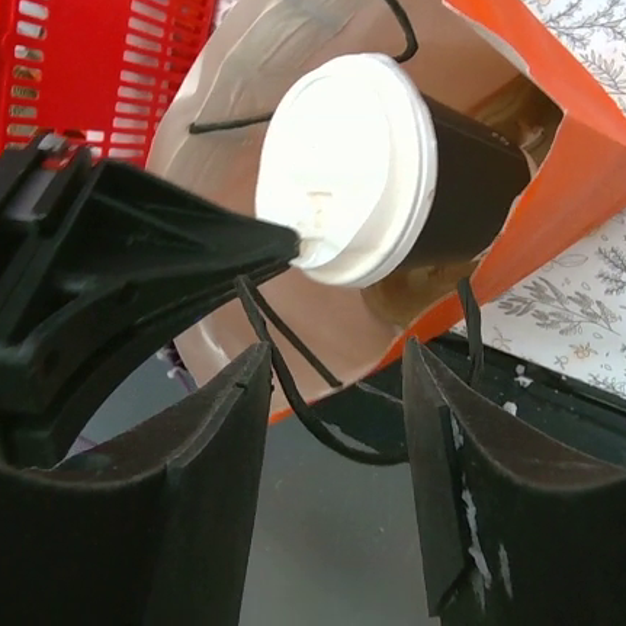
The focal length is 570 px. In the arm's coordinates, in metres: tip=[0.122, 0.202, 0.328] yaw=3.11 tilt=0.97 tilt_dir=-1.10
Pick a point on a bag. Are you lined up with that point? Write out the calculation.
Bag: at (481, 15)
Going straight down, the gripper lands at: (599, 288)
Offset right in the image ≈ 0.011 m (measured in the arm's xy plane; from this camera angle, the point appears left of the landing spot)
Offset up in the image ≈ 0.108 m
Image right, in the arm's axes = (cos(yaw), sin(yaw)) = (cos(3.11), sin(3.11)) = (-1.000, 0.032)
Image up, in the arm's axes = (-sin(yaw), cos(yaw)) = (-0.032, -1.000)
Move = offset right × image right + offset up × image up = 0.011 × (-1.000, 0.032) + 0.108 × (-0.032, -1.000) = (-0.014, -0.108) m
Goal = tip + move = (0.122, 0.202) + (-0.014, -0.108) = (0.108, 0.094) m
Distance to move = √((-0.014)² + (-0.108)²) = 0.109 m
Lined up (within 0.02 m)? 0.109 ≥ 0.02, so no
